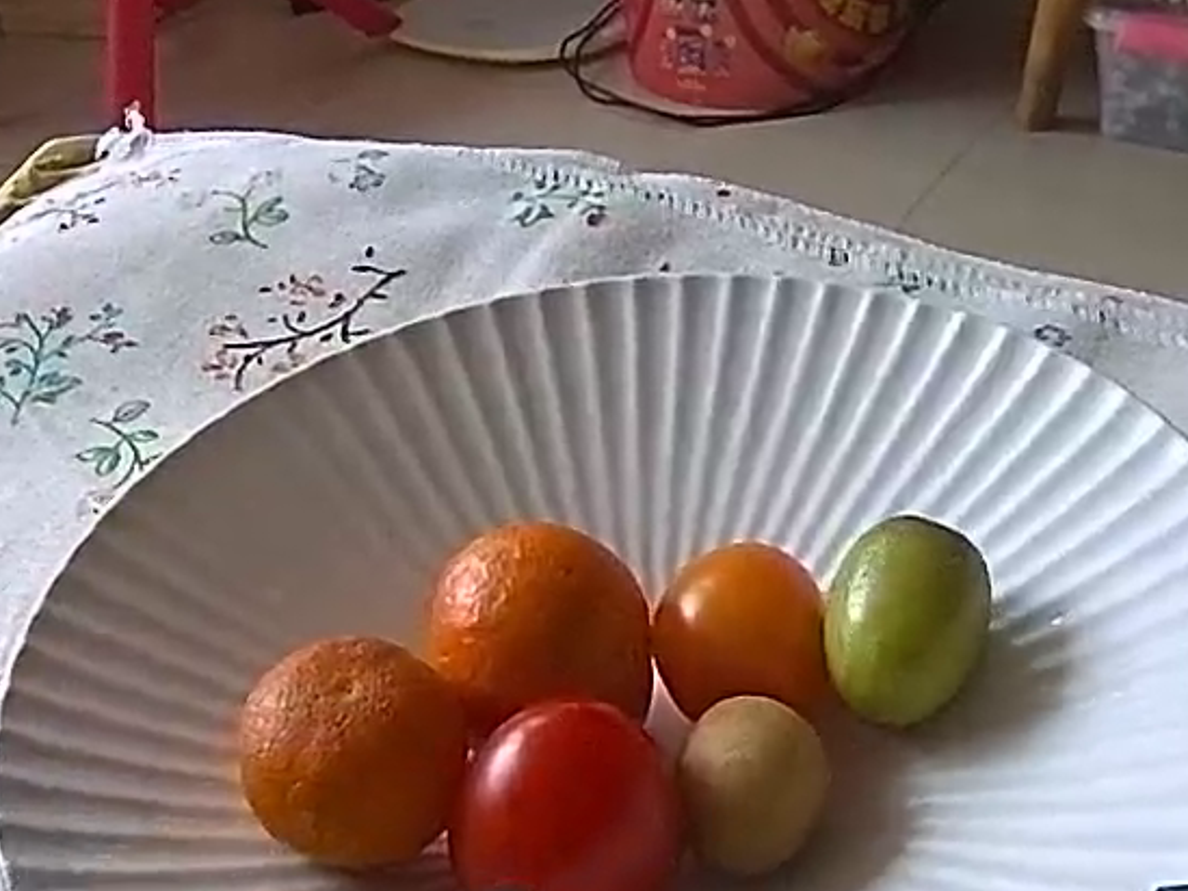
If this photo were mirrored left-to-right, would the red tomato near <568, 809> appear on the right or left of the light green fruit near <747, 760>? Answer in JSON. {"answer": "right"}
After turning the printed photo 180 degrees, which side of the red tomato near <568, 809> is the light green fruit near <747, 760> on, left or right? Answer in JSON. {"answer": "left"}
